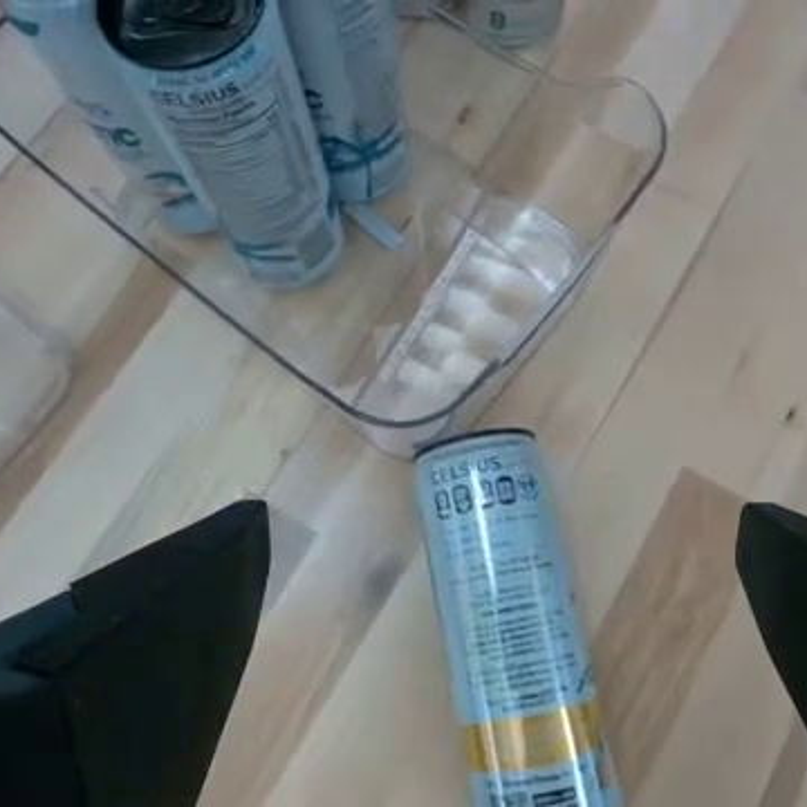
[INFO] the fallen silver can distance from fingertips (millimetres): 184
